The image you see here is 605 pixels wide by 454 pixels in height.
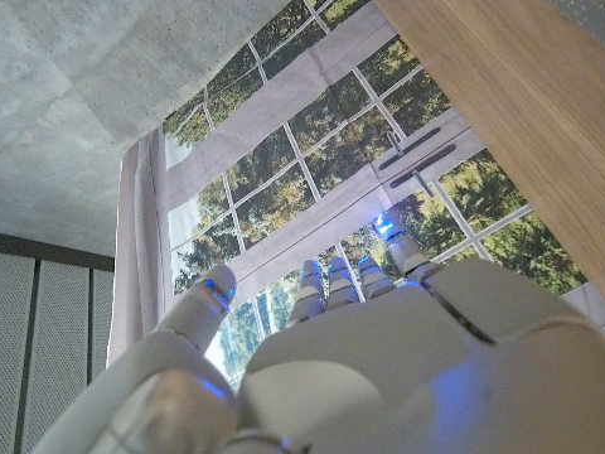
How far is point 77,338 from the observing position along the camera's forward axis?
120.2cm

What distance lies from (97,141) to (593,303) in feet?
4.37

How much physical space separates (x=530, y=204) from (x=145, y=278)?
81.0 centimetres

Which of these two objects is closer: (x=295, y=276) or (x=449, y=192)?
(x=449, y=192)

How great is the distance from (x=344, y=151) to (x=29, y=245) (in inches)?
55.31

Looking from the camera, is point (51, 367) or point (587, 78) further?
point (51, 367)

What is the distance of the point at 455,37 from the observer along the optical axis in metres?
0.37

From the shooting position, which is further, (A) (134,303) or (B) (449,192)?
(A) (134,303)

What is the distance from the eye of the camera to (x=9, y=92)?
2.890ft

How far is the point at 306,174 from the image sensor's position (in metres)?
0.61

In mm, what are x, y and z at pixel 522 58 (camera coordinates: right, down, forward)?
(221, -155, 265)

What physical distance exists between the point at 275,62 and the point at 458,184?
0.59 metres

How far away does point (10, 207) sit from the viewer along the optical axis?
116.8cm

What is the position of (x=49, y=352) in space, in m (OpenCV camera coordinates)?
(-0.916, 0.424, 1.129)

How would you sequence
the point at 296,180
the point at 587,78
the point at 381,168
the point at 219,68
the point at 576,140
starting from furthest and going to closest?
1. the point at 219,68
2. the point at 296,180
3. the point at 381,168
4. the point at 576,140
5. the point at 587,78

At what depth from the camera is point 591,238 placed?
0.28m

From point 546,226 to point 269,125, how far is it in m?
0.60

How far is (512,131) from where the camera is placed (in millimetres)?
343

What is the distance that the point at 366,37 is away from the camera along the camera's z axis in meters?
0.65

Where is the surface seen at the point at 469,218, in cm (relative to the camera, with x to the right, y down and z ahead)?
(26.3, -1.2, 41.8)

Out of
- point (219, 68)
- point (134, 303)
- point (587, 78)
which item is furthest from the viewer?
point (219, 68)

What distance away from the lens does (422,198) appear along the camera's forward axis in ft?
1.52

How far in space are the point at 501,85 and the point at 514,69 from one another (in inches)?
1.47
